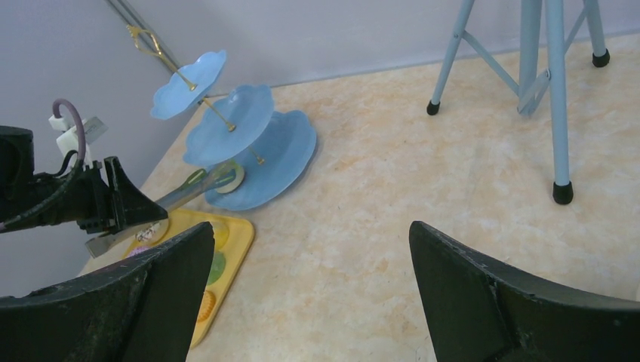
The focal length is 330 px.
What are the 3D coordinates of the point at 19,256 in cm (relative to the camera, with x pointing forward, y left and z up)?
(68.0, 63.4, -15.5)

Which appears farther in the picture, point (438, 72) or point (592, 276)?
point (438, 72)

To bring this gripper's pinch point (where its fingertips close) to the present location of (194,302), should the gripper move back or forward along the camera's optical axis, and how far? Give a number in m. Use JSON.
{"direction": "back", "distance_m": 0.026}

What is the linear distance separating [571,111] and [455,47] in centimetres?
19.0

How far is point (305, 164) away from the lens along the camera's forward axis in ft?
1.929

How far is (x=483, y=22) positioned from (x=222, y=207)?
1.925 feet

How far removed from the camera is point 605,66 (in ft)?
1.547

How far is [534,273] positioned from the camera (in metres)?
0.354

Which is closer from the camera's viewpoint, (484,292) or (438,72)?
(484,292)

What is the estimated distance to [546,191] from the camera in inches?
15.75

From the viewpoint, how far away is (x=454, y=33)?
16.62 inches

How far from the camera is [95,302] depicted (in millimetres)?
69

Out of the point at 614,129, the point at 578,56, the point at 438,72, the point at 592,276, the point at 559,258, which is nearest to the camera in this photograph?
the point at 592,276

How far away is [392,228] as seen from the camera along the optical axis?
461 millimetres

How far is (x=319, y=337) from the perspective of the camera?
0.411 meters

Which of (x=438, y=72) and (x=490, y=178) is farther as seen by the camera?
(x=438, y=72)

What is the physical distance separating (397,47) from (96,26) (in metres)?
0.723

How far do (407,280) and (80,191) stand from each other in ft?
1.416

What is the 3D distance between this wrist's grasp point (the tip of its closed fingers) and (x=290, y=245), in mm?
380

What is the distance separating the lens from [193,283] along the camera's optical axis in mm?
123

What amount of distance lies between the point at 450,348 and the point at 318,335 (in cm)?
34.2

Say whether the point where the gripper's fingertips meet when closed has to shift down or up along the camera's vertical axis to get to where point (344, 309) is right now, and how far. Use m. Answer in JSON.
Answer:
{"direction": "down", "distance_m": 0.142}

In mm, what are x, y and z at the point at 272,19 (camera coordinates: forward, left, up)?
(729, 106, 368)

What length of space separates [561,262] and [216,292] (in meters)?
0.468

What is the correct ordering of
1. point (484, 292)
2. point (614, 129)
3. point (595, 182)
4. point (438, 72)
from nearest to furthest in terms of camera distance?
point (484, 292), point (595, 182), point (614, 129), point (438, 72)

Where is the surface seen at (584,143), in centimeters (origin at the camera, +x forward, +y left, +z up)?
(41.7, -34.2, 5.1)

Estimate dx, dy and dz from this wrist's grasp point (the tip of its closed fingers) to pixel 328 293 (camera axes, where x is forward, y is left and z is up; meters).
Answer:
(0.293, -0.016, -0.129)
